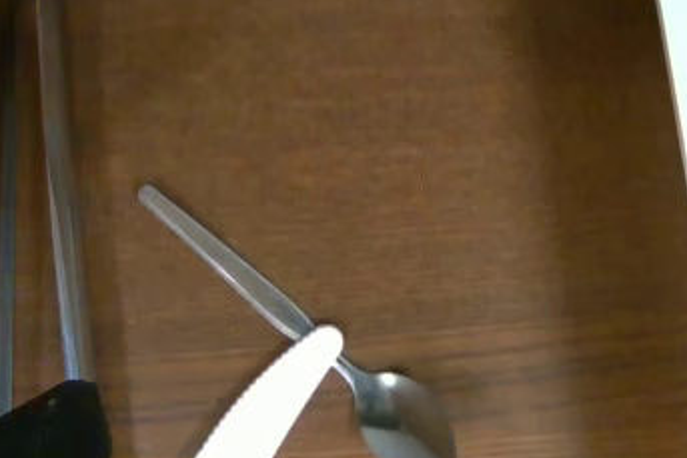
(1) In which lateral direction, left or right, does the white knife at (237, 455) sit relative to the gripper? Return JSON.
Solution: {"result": "left"}
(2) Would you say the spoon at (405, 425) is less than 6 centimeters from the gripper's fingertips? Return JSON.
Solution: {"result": false}
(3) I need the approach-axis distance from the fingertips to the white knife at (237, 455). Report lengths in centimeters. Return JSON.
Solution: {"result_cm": 8}
